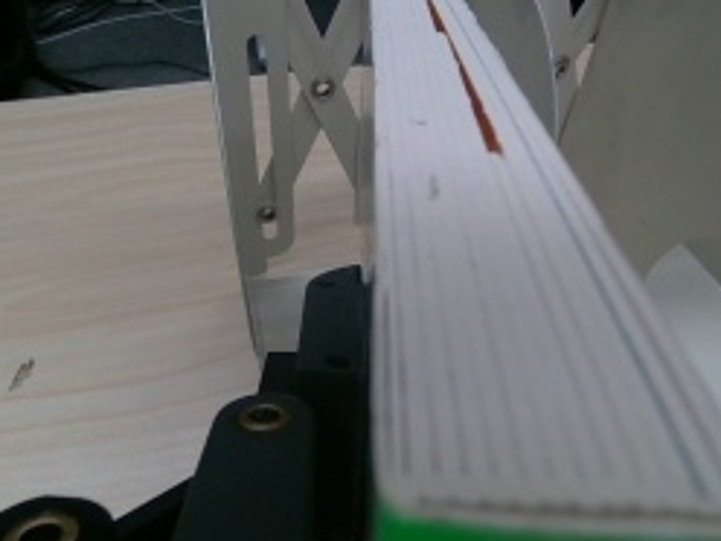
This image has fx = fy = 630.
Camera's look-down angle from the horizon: 46 deg
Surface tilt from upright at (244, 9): 1 deg
